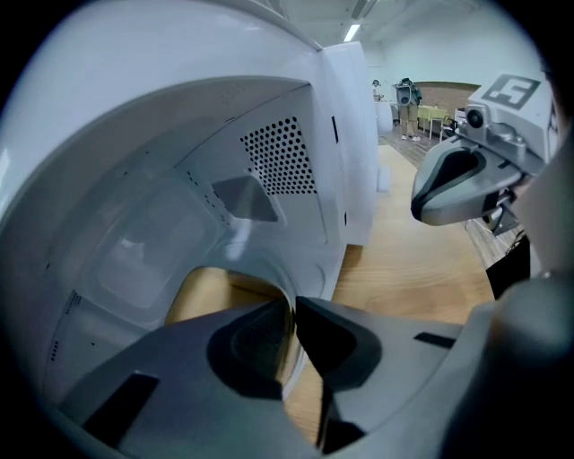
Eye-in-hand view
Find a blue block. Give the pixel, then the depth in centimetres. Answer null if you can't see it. null
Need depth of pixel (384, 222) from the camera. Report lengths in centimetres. 22.6 cm.
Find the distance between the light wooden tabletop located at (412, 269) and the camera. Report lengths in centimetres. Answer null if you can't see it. 15.8 cm.
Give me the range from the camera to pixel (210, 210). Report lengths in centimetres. 24.5 cm.
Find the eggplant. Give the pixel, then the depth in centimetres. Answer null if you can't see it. null
